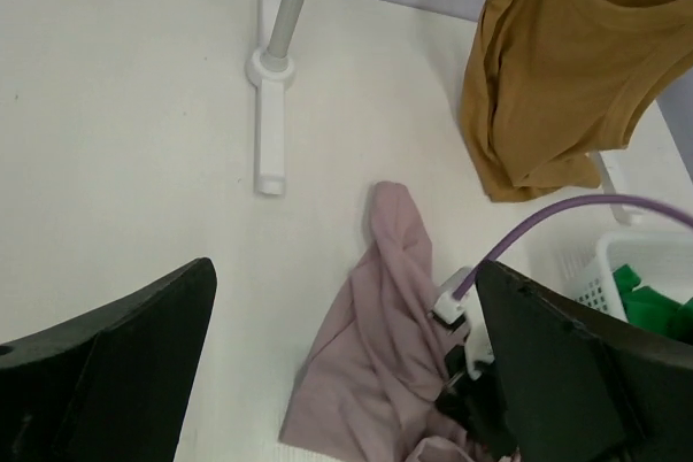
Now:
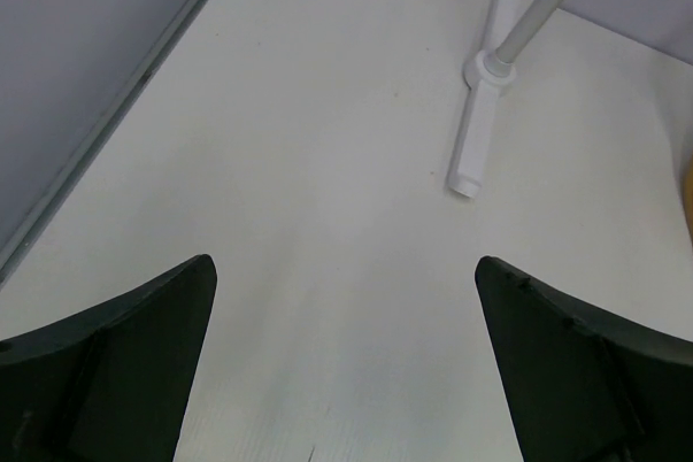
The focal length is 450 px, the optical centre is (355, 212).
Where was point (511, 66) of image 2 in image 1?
[287, 58]
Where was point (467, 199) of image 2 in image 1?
[276, 197]
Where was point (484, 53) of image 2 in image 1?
[259, 51]
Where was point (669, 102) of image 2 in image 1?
[437, 54]
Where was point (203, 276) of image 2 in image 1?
on the gripper
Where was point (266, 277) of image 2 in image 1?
hidden
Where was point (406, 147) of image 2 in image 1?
[207, 163]
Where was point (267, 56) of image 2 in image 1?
[30, 110]
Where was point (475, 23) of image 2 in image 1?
[247, 21]
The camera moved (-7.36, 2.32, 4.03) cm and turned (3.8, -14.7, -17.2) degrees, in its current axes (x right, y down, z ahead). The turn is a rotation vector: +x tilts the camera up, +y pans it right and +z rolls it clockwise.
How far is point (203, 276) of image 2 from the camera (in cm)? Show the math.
Match in image 1: it moves with the camera, so can't triangulate
Depth by eye ≈ 13.8 cm
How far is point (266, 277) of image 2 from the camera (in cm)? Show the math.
Match in image 1: hidden, so can't triangulate
Depth by eye ≈ 41.0 cm
